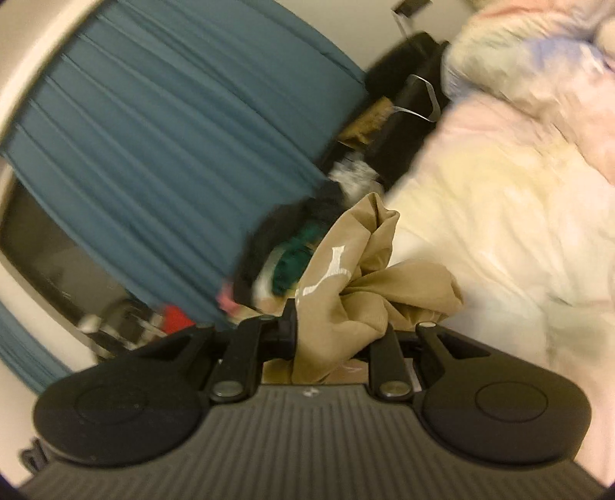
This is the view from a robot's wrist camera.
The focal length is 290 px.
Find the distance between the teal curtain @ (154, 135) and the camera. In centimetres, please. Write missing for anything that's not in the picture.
121.8
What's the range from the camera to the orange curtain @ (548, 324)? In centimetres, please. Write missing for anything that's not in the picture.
missing
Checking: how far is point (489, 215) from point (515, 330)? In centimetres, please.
14.0
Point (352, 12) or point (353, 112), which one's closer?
point (352, 12)
